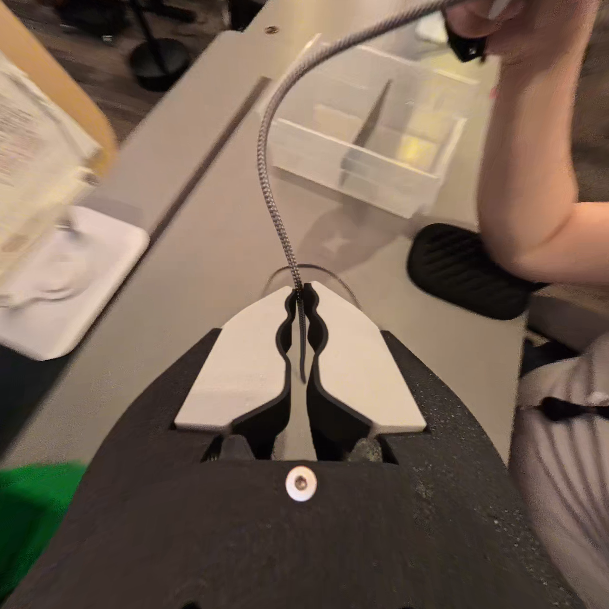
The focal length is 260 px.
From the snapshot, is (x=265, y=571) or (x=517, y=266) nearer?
(x=265, y=571)

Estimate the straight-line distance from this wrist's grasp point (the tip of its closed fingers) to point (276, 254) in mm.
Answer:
282

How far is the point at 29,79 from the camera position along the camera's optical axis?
238 millimetres

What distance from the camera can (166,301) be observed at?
1.255 feet

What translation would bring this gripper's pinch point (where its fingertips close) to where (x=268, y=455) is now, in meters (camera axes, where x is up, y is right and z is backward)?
(-0.195, -0.044, -0.171)

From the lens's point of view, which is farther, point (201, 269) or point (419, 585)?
point (201, 269)

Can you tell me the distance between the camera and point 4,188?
240mm

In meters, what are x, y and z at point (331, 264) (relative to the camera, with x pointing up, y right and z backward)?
(0.065, 0.044, -0.409)

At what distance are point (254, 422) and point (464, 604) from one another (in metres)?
0.048

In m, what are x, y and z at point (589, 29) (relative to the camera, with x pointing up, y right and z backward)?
(0.205, 0.212, -0.190)

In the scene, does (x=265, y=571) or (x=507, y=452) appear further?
(x=507, y=452)

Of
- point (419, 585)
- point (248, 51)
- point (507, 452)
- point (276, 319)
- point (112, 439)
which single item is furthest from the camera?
point (248, 51)

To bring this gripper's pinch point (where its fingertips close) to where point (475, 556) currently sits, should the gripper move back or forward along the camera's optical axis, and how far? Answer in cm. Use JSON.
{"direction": "back", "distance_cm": 10.3}

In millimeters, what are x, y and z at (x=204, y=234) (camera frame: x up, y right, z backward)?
(115, -165, -423)

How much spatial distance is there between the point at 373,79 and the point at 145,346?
58.0 centimetres

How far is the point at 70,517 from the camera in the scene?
4.7 centimetres

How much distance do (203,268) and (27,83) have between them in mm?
243

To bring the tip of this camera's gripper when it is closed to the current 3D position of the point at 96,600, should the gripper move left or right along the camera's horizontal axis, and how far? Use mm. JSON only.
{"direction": "left", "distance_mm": 29}

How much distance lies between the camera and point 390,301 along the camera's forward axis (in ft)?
1.276

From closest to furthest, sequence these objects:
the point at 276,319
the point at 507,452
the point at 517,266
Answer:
the point at 276,319, the point at 507,452, the point at 517,266

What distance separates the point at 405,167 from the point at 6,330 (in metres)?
0.599

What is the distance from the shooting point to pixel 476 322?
14.97 inches

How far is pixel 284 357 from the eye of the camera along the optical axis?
83 mm

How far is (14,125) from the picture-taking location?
9.38 inches

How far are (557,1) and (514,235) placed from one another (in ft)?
0.685

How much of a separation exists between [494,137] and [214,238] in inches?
15.17

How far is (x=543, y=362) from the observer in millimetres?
493
